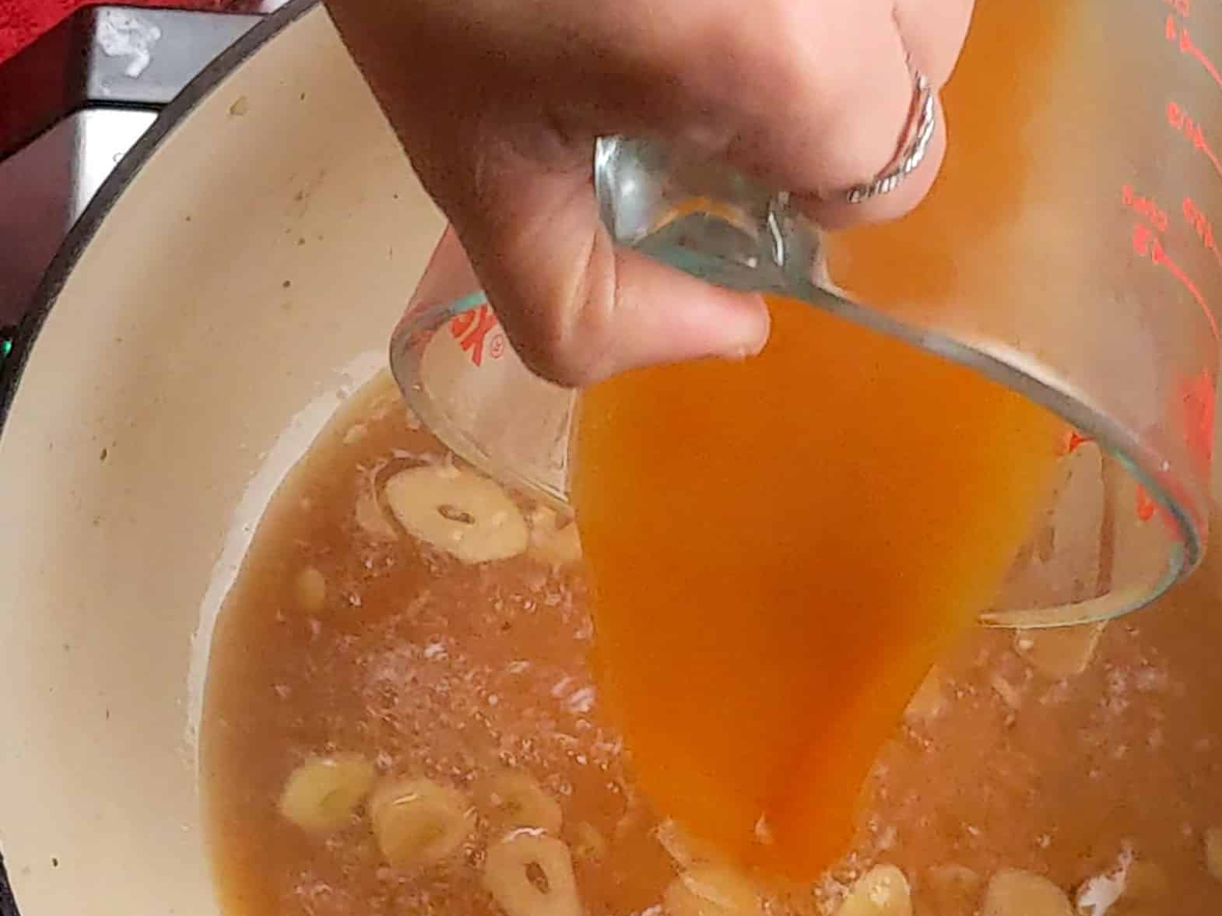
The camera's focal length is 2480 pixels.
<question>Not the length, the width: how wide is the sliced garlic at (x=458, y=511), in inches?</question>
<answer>I'd estimate 0.6 in.</answer>
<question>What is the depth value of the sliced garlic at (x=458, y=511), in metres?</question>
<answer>That's 0.429 m.</answer>
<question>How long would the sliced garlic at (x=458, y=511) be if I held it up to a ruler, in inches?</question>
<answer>1.0 in.</answer>
